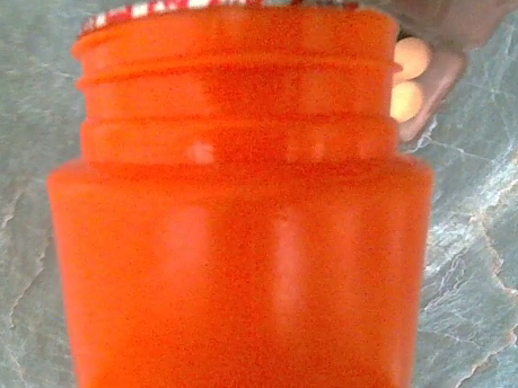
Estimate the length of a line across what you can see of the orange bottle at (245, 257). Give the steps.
Actual span ≈ 4.8 cm
Edge pixels: (60, 257), (422, 257)
Apparent span = 422 − 60 = 362 px
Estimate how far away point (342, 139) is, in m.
0.051
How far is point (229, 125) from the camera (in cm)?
4.8
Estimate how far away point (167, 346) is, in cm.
5.2
